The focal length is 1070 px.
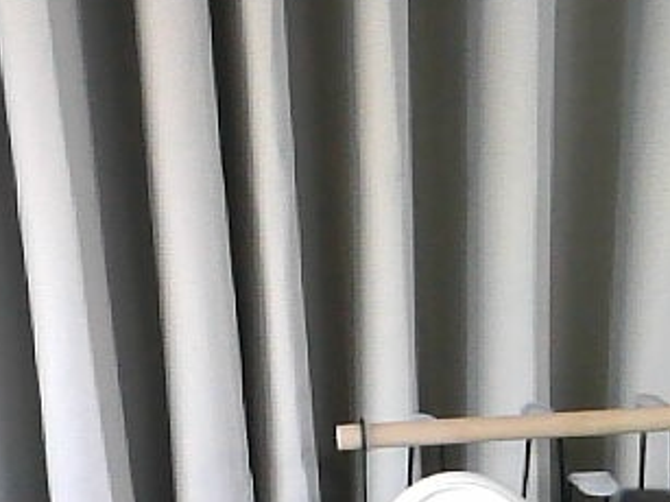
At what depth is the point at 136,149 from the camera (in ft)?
2.248

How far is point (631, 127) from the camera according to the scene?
640 millimetres

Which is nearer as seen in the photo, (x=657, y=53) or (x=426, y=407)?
(x=657, y=53)

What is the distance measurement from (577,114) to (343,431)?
0.246 m

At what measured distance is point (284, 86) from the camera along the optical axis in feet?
2.084

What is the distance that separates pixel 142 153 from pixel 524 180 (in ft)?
0.795

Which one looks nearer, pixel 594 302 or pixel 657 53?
pixel 657 53

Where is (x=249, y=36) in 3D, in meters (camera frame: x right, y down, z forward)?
(-0.049, -0.123, 0.621)

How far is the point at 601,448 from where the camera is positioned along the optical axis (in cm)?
64.3

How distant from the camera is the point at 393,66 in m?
0.609

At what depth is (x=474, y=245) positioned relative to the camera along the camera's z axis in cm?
65.2

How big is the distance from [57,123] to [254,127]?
117mm

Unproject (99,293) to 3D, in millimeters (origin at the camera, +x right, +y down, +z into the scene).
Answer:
(-149, 27, 681)

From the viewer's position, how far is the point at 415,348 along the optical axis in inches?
26.84

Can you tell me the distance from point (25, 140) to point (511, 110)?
11.40 inches

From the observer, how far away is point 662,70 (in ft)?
2.036

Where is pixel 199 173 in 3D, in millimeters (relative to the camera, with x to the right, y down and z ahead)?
(-82, -47, 649)

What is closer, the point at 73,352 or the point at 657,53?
the point at 657,53

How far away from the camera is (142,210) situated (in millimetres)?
695

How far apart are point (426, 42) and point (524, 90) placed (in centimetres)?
7.0

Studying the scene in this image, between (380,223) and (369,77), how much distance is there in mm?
86
